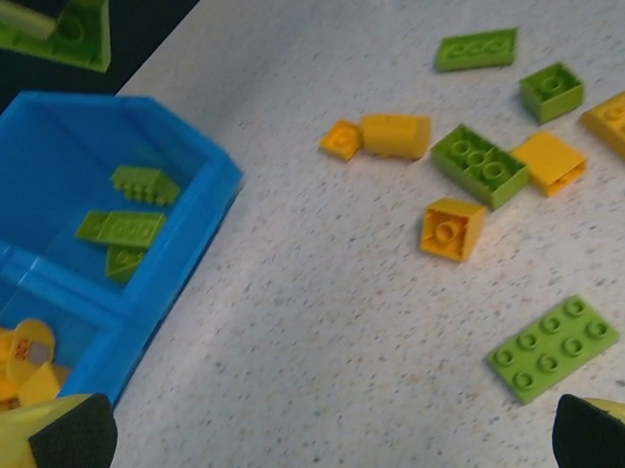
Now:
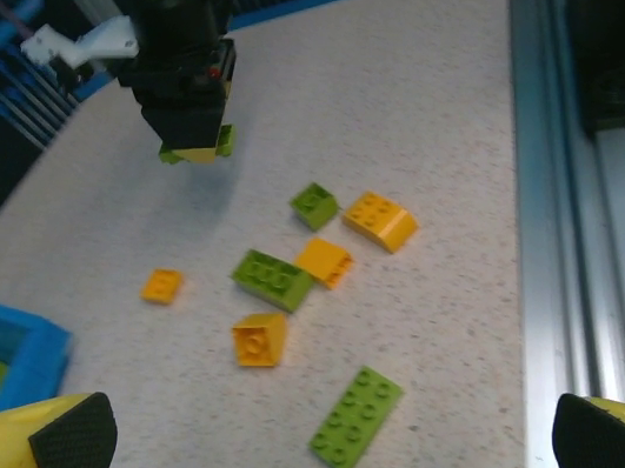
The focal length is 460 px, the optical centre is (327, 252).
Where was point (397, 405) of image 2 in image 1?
[606, 351]
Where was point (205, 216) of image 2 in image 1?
[403, 75]
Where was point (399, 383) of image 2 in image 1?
[617, 329]
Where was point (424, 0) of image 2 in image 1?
out of view
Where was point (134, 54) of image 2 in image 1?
moved
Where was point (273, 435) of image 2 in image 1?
[444, 333]
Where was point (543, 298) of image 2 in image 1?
out of view
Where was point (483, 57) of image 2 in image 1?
out of view
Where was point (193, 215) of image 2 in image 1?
[389, 70]
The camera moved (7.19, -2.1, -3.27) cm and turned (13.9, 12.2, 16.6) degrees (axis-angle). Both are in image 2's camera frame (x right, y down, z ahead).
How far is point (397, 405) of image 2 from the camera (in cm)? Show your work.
In image 1: (606, 351)
Lens distortion: small
Corrected for the turn = (606, 351) rotated by (-13.9, -12.2, -16.6) degrees = (529, 388)
Parallax in x = 529 - 397 = 132 px
Pixels from centre = 529 - 327 = 202 px
Depth = (focal length * move right - pixels from centre * move ahead) / parallax = (460 * 7.19 - 202 * (-3.27)) / 132 = (3307.4 - (-660.54)) / 132 = 3967.94 / 132 = 30.1 cm
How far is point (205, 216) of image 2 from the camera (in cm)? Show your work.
In image 1: (403, 75)
Lens distortion: small
Corrected for the turn = (403, 75) rotated by (-13.9, -12.2, -16.6) degrees = (269, 194)
Parallax in x = 269 - 205 = 64 px
Pixels from centre = 269 - 327 = -58 px
Depth = (focal length * move right - pixels from centre * move ahead) / parallax = (460 * 7.19 - (-58) * (-3.27)) / 64 = (3307.4 - 189.66) / 64 = 3117.74 / 64 = 48.7 cm
